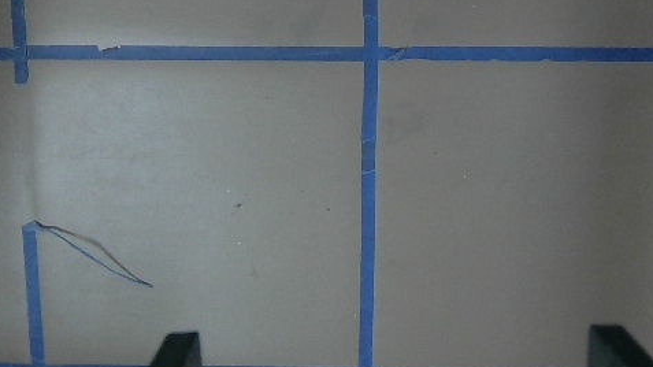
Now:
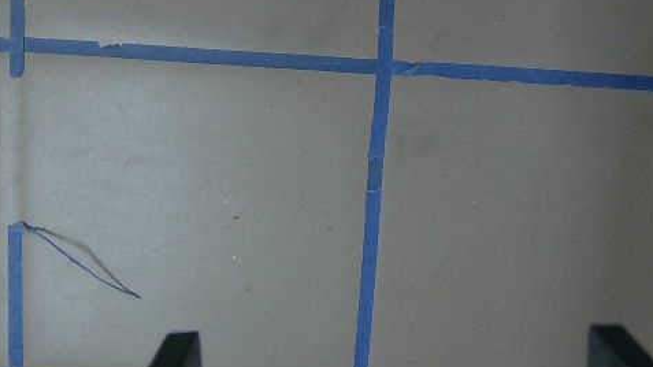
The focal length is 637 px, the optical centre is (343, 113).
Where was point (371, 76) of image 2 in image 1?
[359, 62]
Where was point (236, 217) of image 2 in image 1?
[238, 204]
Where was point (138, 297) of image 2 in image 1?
[150, 286]
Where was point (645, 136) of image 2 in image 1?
[622, 105]
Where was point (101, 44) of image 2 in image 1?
[101, 47]
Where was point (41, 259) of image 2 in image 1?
[56, 256]
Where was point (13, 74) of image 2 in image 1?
[18, 81]
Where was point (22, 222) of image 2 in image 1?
[35, 222]
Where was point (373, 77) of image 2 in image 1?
[361, 64]
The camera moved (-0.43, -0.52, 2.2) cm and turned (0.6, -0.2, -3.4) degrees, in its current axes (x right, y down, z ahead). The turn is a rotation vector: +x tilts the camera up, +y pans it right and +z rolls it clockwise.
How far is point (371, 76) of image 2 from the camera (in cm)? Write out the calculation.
Match in image 1: (359, 62)
Lens distortion: small
With the camera's turn undone = (359, 62) rotated by (-0.6, 0.2, 3.4) degrees = (364, 70)
Disparity in x = 364 - 371 = -7 px, too small to triangulate
Estimated depth ≈ 42.4 cm
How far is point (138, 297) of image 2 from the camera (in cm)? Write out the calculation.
Match in image 1: (150, 286)
Lens distortion: small
With the camera's turn undone = (150, 286) rotated by (-0.6, 0.2, 3.4) degrees = (142, 281)
Disparity in y = 281 - 297 = -16 px
Pixels from centre = 281 - 113 = 168 px
Depth = (focal length * move down - pixels from centre * move ahead) / disparity = (637 * (-0.52) - 168 * 2.2) / (-16) = (-331.24 - 369.6) / (-16) = -700.84 / (-16) = 43.8 cm
